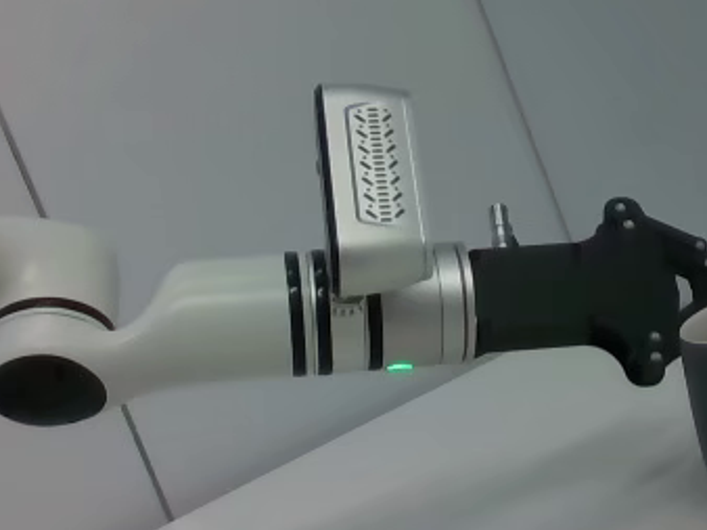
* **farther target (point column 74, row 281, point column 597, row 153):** point column 597, row 153
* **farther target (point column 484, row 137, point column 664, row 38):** point column 484, row 137
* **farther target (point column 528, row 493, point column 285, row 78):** point column 285, row 78
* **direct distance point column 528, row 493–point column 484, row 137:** 15.0 inches
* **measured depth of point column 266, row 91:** 36.7 inches
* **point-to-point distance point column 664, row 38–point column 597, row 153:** 5.3 inches
